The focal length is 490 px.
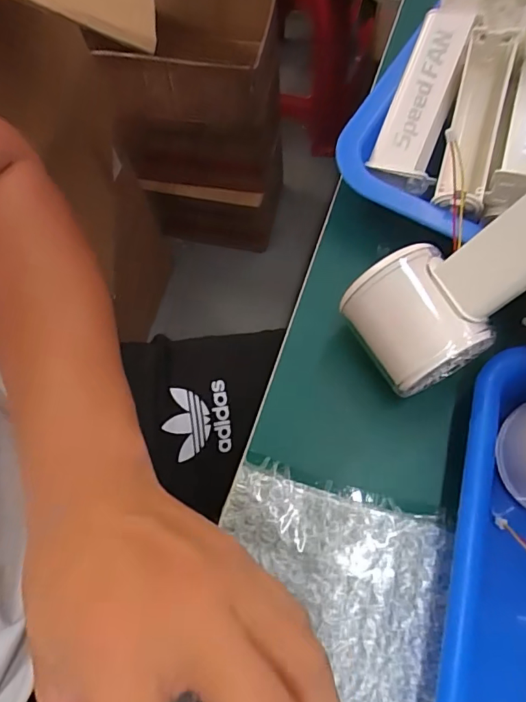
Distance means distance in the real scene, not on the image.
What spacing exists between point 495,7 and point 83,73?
639mm

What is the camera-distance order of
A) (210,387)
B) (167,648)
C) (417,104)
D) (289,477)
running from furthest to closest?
(210,387) > (417,104) > (289,477) > (167,648)

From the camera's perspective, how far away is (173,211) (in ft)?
3.377

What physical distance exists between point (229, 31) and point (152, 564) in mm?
943

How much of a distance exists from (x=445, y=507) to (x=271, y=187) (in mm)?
903

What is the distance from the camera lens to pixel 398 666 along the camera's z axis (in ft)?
0.727

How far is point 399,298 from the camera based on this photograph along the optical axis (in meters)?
0.236

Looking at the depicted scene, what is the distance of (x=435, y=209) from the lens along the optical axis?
0.273m

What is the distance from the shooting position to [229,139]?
85.2 cm

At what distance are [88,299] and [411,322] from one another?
171mm

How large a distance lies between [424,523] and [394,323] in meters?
0.100

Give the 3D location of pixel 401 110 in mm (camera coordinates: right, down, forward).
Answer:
(83, -143, 291)

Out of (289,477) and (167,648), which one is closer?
(167,648)

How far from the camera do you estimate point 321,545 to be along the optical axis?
0.243 metres

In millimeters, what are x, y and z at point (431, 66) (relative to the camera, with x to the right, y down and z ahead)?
(98, -164, 282)

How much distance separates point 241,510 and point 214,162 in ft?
2.616

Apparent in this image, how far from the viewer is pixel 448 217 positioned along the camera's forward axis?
0.273m

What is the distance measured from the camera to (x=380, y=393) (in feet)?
0.892

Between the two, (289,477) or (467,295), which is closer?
(467,295)

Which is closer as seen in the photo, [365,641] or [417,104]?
[365,641]

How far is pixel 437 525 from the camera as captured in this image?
0.242 metres

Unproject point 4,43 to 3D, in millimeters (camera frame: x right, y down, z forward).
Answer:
(-265, -315, 504)

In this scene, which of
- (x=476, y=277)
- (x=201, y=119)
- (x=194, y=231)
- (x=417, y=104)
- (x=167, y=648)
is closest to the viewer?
(x=167, y=648)
